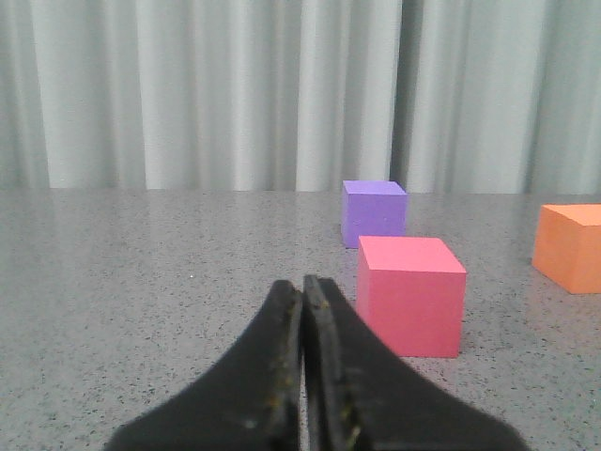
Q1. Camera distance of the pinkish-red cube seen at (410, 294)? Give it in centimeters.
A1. 28.6cm

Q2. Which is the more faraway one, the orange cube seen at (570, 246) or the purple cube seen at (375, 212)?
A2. the purple cube

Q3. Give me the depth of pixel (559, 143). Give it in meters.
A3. 0.731m

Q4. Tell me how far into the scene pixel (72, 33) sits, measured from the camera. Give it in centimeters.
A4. 65.7cm

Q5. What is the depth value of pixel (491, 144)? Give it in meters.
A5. 0.719m

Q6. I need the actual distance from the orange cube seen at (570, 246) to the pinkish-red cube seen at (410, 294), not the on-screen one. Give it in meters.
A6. 0.190m

